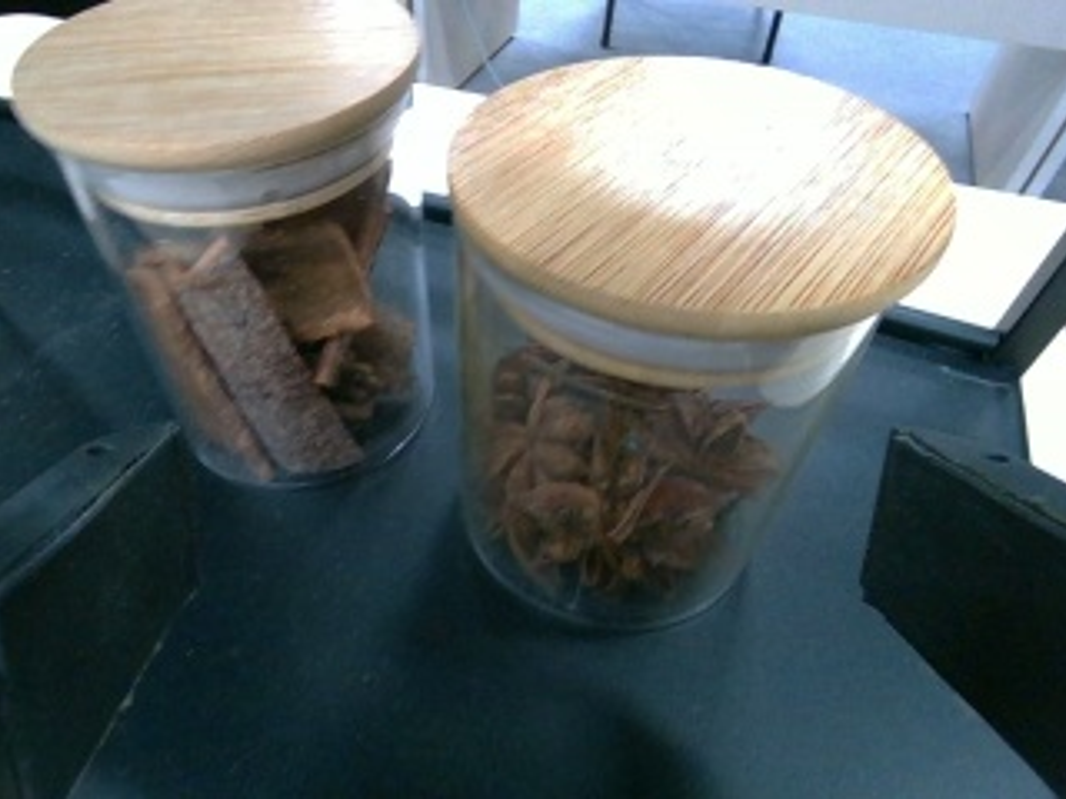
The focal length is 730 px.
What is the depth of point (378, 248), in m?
0.137
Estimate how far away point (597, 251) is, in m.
0.087
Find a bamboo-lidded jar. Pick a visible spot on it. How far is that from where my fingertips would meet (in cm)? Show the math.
Where the fingertips would meet: at (516, 442), depth ≈ 11.2 cm
Bamboo-lidded jar: at (707, 208), depth ≈ 9.3 cm
Forward = object depth - fingertip depth = 9.3 - 11.2 = -1.9 cm
Right of the fingertips ≈ 2.3 cm
Down from the fingertips ≈ -3.1 cm
Distance = √(forward² + right² + down²) = √((-1.9)² + 2.3² + (-3.1)²) = 4.3 cm
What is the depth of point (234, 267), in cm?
12.1
